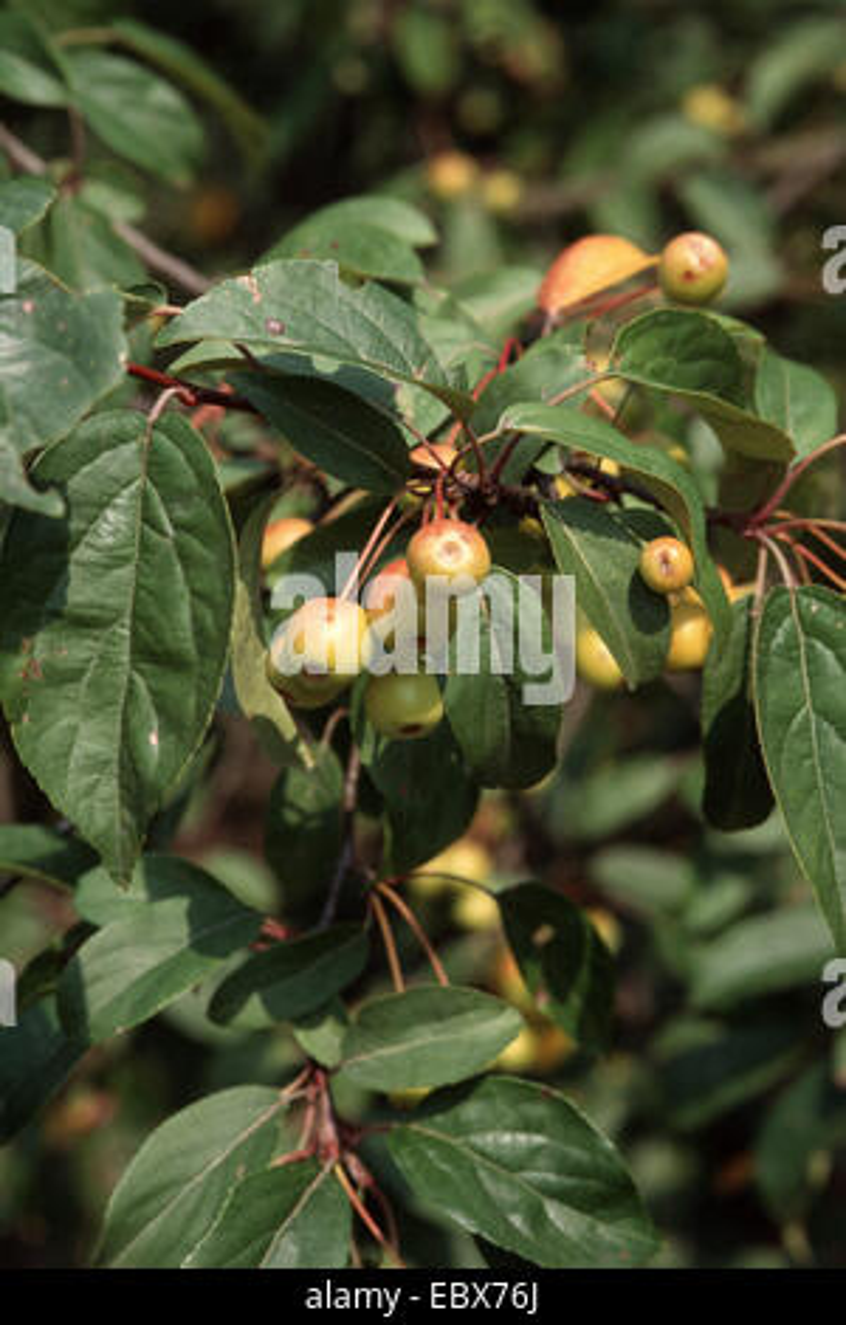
[request] What is the direct line distance between the twig seen at x=348, y=838 and the green leaf seen at x=317, y=322?
[reply] around 12.9 centimetres
[request] What is the direct line distance between the yellowing leaf seen at x=590, y=269 and the single round fruit seen at x=322, y=644?
[reply] around 12.2 centimetres
[request] What is the direct line distance between point x=652, y=342 and point x=830, y=835?
[reply] around 9.0 centimetres
[request] What is the direct line distance between point x=133, y=460 and point x=314, y=1021?
[reply] around 12.4 centimetres
[request] In this image, which is closer: the single round fruit seen at x=322, y=644 or the yellowing leaf seen at x=590, y=269?
[reply] the single round fruit
